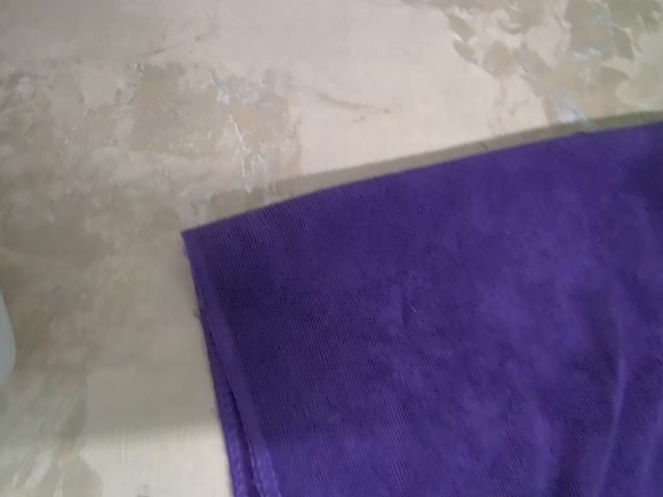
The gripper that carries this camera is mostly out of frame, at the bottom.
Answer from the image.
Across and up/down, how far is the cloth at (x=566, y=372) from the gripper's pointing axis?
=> Right by 11.3 centimeters, down by 3.3 centimeters
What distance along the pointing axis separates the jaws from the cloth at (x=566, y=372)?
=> 7.1 centimeters
